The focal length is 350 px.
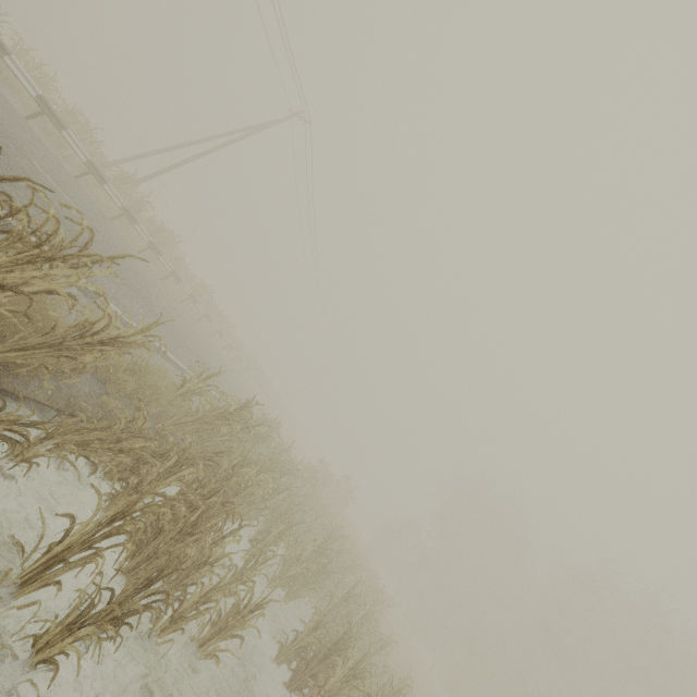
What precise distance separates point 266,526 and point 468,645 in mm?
24832

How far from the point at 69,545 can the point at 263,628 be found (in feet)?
20.4

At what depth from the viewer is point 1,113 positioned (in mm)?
8203

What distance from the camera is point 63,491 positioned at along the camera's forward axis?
4.93 meters

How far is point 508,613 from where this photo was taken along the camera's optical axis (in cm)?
2905

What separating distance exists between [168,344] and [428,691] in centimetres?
3320

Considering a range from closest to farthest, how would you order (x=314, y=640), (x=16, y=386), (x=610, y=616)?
1. (x=16, y=386)
2. (x=314, y=640)
3. (x=610, y=616)

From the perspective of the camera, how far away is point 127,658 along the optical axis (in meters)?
4.29

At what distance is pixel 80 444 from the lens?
452cm

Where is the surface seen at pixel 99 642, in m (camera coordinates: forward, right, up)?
(3.40, -2.43, -2.87)

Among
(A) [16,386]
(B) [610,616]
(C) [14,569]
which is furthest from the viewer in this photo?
(B) [610,616]

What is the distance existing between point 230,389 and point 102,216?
9147 mm

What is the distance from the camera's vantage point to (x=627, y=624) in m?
24.2

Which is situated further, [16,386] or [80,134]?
[80,134]

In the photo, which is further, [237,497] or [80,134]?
[80,134]

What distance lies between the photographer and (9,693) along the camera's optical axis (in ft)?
9.23

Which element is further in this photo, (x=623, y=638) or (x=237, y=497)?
(x=623, y=638)

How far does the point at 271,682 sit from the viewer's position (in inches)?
264

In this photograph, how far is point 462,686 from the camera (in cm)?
2628

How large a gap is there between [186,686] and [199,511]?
2.45 metres
